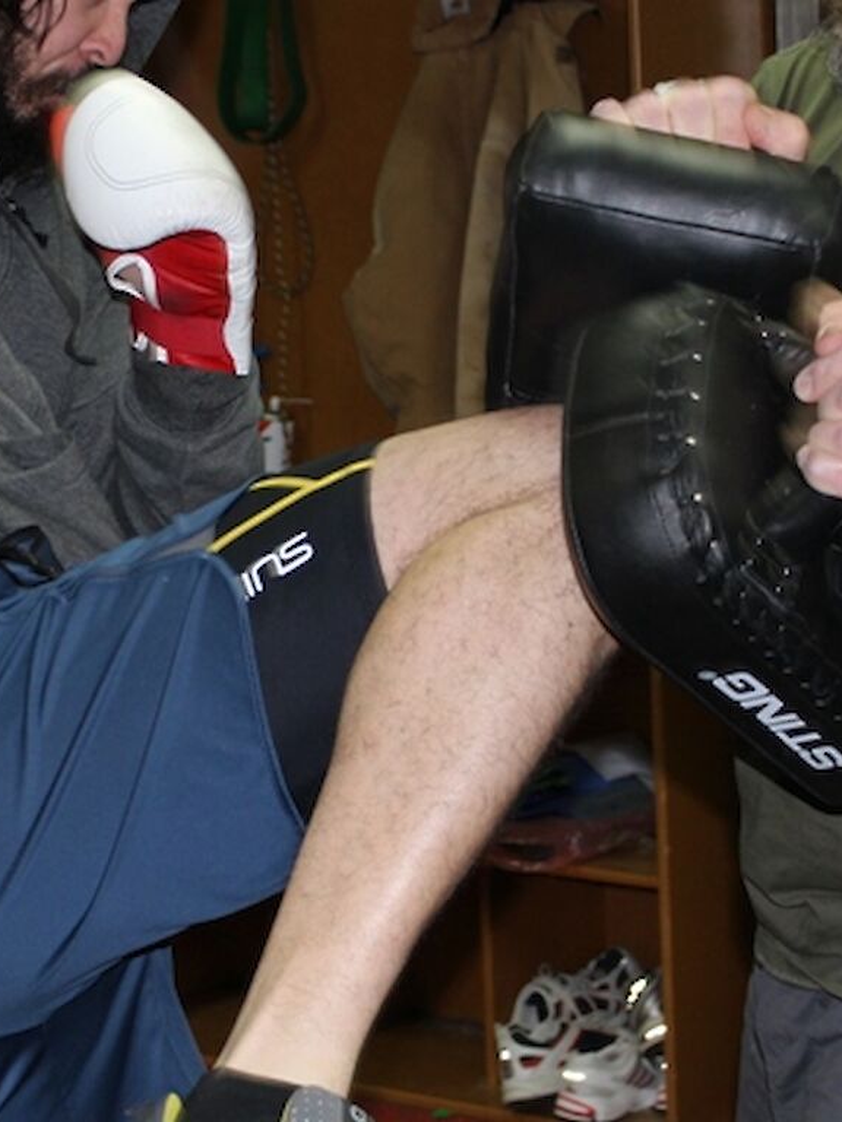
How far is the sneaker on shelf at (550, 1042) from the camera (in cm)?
406.2
